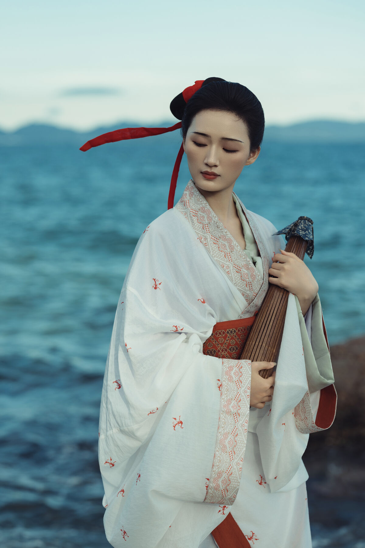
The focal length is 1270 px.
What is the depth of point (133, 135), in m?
2.755
